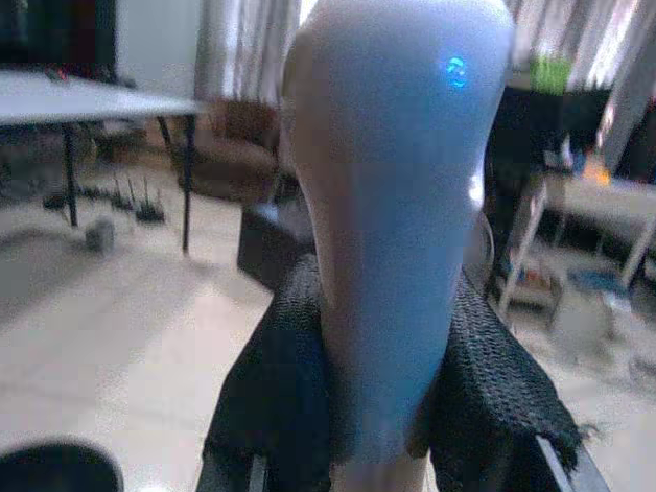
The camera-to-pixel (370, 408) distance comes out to sixty-four millimetres.
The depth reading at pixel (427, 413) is sixty-seven millimetres.
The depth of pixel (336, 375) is sixty-four millimetres.
